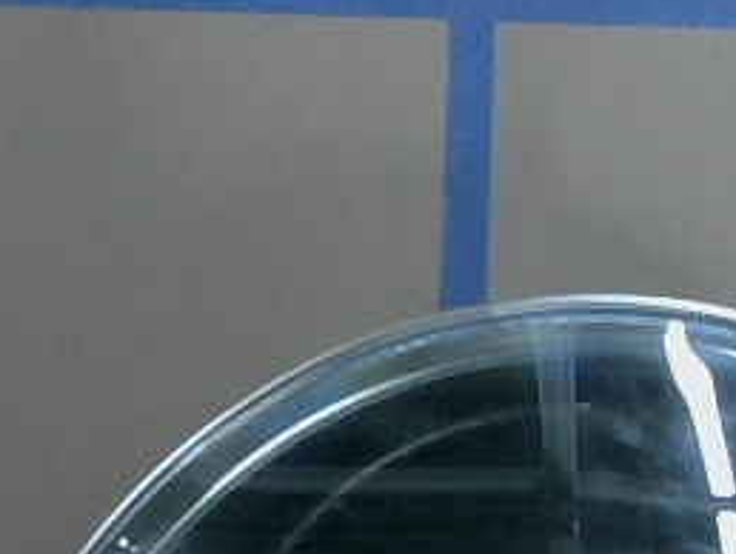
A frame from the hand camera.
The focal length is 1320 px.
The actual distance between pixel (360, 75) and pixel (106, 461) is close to ten centimetres.
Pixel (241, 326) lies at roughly twenty-eight centimetres from the camera.
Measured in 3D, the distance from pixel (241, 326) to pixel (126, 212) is three centimetres.
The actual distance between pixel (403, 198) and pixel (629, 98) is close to five centimetres.
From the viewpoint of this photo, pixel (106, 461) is twenty-eight centimetres away.
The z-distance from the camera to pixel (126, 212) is twenty-nine centimetres.
